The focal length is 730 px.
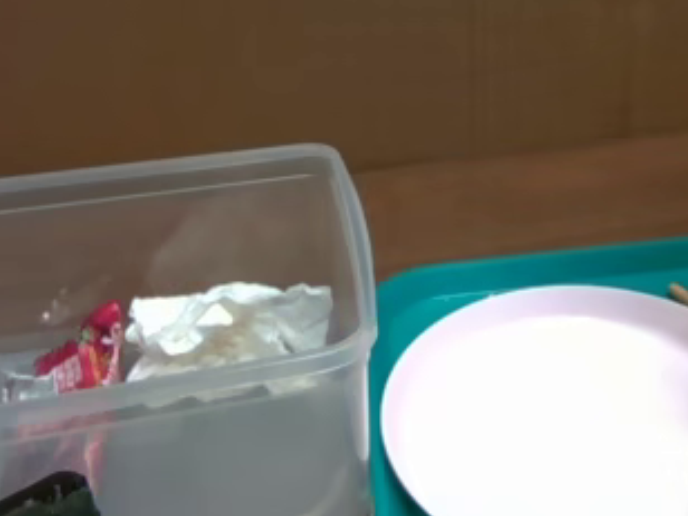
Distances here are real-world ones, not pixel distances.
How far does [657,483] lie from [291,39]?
418 millimetres

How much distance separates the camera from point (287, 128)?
1.982ft

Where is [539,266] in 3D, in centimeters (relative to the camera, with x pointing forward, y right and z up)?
(43.3, 12.0, -0.5)

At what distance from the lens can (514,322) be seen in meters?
0.385

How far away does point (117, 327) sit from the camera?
389 mm

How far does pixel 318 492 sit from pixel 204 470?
0.045 meters

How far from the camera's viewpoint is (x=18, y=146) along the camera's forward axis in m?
0.595

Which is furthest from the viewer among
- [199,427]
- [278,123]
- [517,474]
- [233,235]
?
[278,123]

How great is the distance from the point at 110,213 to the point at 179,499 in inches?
7.13

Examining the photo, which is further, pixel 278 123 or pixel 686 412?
pixel 278 123

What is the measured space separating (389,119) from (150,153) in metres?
0.193

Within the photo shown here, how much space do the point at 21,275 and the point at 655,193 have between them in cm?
43.3

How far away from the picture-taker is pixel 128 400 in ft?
0.756

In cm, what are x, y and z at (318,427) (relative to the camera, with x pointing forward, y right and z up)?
(25.2, -0.8, -5.8)

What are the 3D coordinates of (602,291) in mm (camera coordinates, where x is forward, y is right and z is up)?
(382, 141, -18)

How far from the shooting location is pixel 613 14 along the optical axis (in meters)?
0.575

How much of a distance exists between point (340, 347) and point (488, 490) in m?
0.112

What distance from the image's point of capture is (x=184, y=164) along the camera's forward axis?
1.278 feet

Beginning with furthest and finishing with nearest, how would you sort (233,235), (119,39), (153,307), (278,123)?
(278,123)
(119,39)
(233,235)
(153,307)

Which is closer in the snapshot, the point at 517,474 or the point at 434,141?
the point at 517,474

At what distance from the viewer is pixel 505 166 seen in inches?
23.72

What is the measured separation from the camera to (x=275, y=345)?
13.72 inches

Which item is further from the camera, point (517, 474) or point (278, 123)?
point (278, 123)
